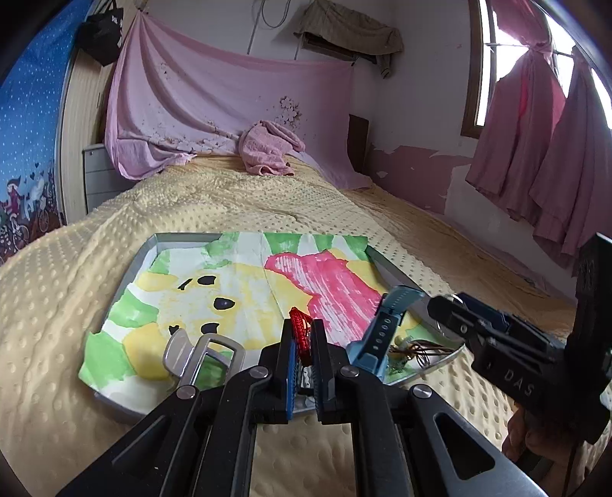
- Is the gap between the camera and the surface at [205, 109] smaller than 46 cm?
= No.
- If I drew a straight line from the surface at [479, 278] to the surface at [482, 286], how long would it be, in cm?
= 5.9
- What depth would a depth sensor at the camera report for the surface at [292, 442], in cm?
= 12.5
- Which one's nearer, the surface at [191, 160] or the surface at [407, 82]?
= surface at [191, 160]
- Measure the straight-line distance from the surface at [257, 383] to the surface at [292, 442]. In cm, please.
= 9.6
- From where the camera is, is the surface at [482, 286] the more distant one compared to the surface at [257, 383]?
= Yes.
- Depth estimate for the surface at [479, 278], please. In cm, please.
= 58.6
